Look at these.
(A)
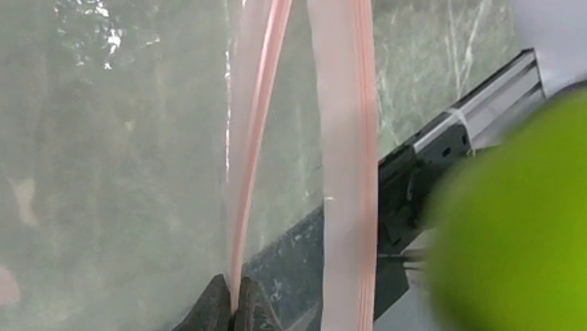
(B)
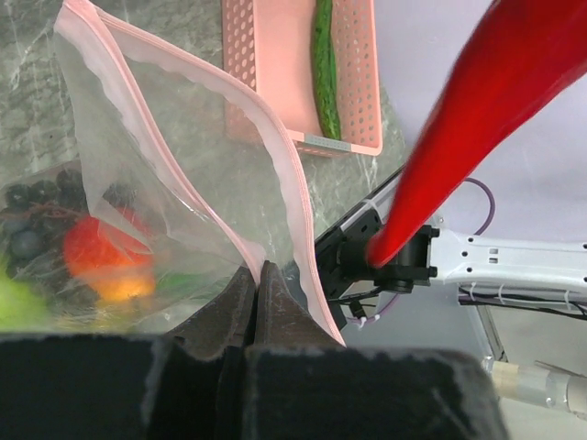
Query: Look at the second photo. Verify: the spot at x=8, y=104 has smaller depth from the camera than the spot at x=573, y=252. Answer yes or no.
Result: yes
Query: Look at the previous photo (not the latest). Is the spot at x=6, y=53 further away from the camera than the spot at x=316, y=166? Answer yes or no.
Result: no
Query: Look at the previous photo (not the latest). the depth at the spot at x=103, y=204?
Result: 36.5 cm or so.
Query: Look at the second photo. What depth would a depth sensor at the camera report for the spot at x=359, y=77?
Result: Around 57.7 cm.
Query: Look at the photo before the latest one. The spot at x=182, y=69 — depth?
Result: 40.7 cm, roughly.
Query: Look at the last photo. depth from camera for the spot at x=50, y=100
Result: Depth: 35.9 cm.
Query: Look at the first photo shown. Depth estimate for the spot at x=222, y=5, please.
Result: 43.0 cm, roughly.
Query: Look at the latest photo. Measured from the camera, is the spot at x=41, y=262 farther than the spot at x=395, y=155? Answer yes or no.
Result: no
